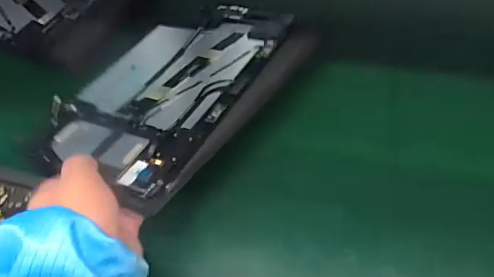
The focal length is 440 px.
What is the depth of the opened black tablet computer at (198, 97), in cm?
39.6
